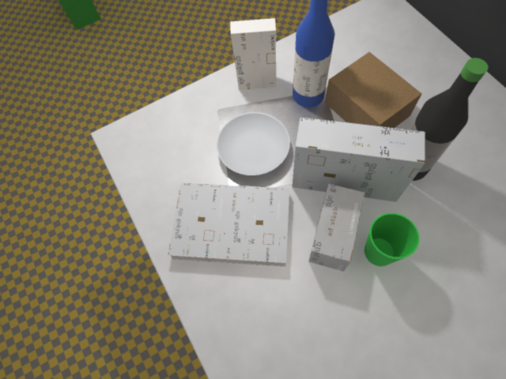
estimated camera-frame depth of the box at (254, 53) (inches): 32.4
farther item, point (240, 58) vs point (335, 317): point (240, 58)
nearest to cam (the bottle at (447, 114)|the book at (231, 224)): bottle
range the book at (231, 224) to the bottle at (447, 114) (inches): 16.9
